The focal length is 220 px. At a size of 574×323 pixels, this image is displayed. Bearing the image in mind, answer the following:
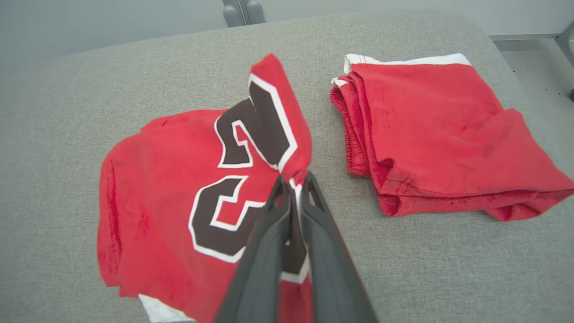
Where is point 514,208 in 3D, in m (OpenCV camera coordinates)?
(0.190, 0.040, 0.175)

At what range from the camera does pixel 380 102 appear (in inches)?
7.42

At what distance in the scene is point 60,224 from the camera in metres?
0.225

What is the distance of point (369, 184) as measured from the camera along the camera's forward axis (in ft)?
0.675

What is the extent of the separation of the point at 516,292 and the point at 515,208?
67 mm

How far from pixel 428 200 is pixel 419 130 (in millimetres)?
57

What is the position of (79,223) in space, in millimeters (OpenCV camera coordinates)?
(-218, 66, 223)

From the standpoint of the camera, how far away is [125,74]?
0.307 meters

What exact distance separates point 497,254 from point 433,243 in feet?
0.176

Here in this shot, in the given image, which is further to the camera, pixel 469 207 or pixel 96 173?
pixel 96 173

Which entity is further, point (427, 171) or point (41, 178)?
point (41, 178)

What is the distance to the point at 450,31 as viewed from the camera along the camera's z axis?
29.4 centimetres

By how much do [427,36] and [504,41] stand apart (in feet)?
2.473

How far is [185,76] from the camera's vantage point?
0.288 metres

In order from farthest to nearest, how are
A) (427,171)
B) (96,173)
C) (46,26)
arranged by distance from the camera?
1. (46,26)
2. (96,173)
3. (427,171)

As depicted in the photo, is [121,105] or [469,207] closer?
[469,207]

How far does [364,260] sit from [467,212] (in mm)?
103

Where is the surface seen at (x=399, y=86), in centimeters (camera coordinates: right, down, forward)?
(10.4, -6.8, 20.1)

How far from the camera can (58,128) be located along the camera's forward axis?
0.276 meters

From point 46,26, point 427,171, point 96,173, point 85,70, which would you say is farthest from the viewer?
point 46,26

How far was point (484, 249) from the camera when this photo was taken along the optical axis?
18.0 centimetres

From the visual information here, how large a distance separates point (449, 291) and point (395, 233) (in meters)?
0.058

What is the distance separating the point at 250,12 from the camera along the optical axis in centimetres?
57.6
